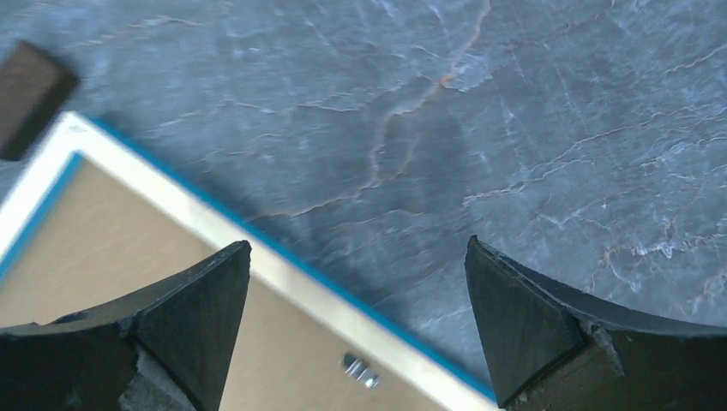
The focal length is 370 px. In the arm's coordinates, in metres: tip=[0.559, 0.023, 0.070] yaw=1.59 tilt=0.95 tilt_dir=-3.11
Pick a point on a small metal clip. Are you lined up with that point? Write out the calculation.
Small metal clip: at (357, 368)
Going straight down, the gripper lands at: (360, 243)
Error right in the image ≈ -0.001 m
Error up in the image ≈ -0.068 m
Image right, in the arm's axes = (cos(yaw), sin(yaw)) = (cos(1.59), sin(1.59)) = (-0.019, 1.000)
Image up, in the arm's axes = (-sin(yaw), cos(yaw)) = (-1.000, -0.019)
Move = error right × image right + error up × image up = -0.001 × (-0.019, 1.000) + (-0.068) × (-1.000, -0.019) = (0.068, 0.000) m
Target = tip + move = (0.559, 0.023) + (0.068, 0.000) = (0.627, 0.023) m
Length of the move = √(0.068² + 0.000²) = 0.068 m
Lined up (within 0.02 m)? 0.068 ≥ 0.02, so no
